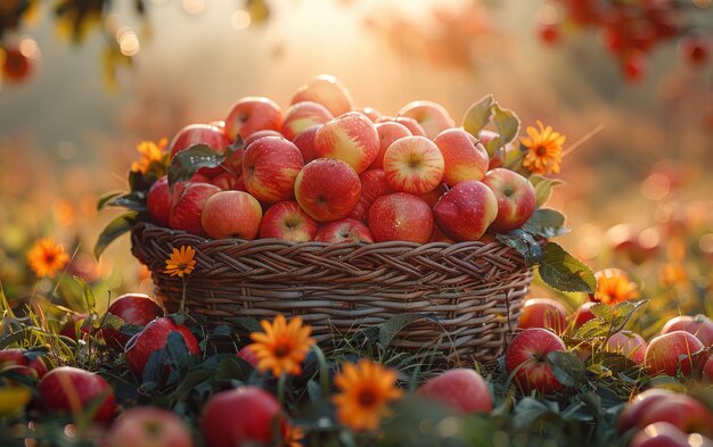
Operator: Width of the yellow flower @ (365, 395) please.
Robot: It measures about 0.060m.
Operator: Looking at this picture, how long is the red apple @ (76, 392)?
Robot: 0.075m.
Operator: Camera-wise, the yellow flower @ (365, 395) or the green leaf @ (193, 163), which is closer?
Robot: That would be the yellow flower.
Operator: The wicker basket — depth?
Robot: Maybe 1.187m.
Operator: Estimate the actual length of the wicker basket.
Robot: I'd put the wicker basket at 0.429m.
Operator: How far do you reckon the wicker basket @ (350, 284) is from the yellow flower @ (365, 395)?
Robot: 0.271m or so.
